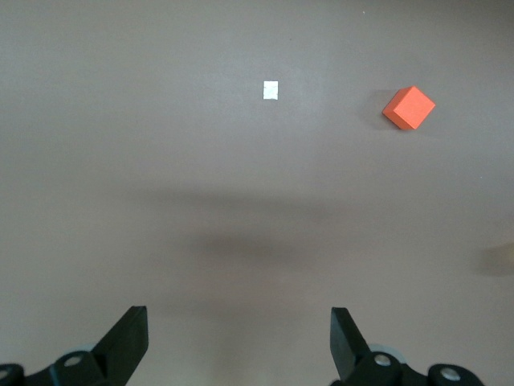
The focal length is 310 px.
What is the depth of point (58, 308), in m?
0.60
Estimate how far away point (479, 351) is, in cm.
63.4
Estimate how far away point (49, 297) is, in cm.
59.6
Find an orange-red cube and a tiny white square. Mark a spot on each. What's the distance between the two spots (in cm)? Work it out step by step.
Orange-red cube: at (411, 106), depth ≈ 48.9 cm
Tiny white square: at (270, 84), depth ≈ 52.4 cm
Offset in the image plane ≈ 22.7 cm
Depth offset = 52.4 - 48.9 = 3.5 cm
Distance = √(offset in the image plane² + depth offset²) = √(22.7² + 3.5²) = 23.0 cm
